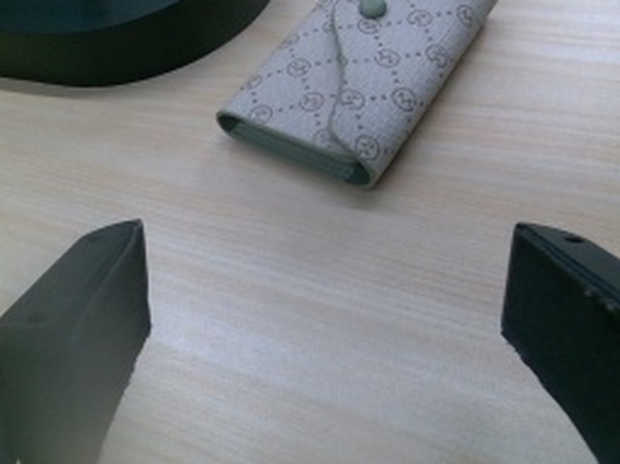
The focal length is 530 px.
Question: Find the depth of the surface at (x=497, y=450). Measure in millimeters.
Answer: 136

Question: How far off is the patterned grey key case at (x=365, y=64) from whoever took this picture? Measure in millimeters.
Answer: 181

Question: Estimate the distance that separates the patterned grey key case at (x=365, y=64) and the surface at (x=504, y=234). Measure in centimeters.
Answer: 7.2

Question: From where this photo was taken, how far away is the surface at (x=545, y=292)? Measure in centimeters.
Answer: 8.8

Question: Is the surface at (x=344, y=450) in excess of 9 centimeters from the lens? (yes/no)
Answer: yes

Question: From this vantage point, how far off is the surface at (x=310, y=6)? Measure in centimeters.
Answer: 24.2

